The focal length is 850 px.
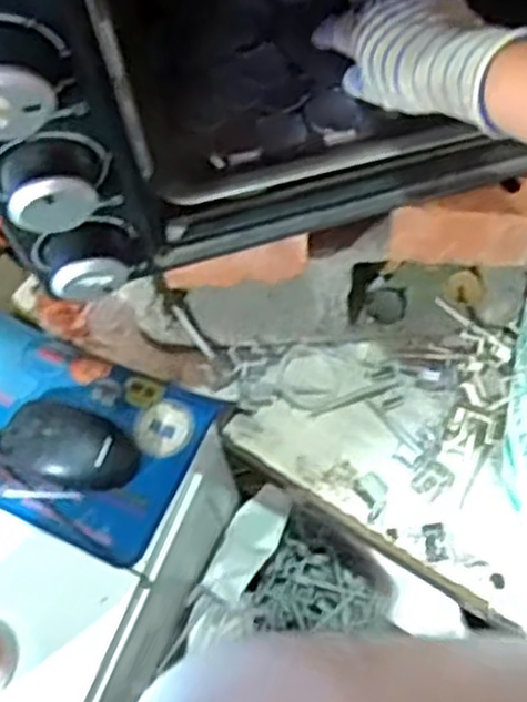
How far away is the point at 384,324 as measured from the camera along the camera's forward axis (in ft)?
2.82

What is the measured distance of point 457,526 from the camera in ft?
2.62

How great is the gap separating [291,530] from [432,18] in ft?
2.47

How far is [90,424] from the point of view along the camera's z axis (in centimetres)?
74.9

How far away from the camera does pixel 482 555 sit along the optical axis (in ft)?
2.57

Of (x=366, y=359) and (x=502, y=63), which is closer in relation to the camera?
(x=502, y=63)

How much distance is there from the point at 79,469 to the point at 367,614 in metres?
0.50

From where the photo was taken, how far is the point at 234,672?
0.32 m

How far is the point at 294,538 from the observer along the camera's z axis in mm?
1110

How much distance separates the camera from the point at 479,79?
44.5 cm

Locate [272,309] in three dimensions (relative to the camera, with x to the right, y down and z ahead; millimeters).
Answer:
(10, -42, 858)

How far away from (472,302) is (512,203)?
0.25 m

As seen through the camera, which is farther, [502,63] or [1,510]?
[1,510]

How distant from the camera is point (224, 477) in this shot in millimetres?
1034

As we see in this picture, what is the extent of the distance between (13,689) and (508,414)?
1.551 feet

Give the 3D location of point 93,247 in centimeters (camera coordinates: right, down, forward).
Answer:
(-10.1, -6.3, 52.2)

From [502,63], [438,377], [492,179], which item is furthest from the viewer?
[438,377]

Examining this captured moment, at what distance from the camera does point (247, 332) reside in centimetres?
86.2

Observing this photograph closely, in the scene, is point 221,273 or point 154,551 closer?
point 221,273

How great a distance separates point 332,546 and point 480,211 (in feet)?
1.98

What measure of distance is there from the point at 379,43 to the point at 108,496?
0.44 metres

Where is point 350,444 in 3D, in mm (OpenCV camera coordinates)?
(86, 89, 836)

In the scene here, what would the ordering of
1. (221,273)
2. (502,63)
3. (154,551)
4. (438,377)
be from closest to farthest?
(502,63) → (221,273) → (154,551) → (438,377)
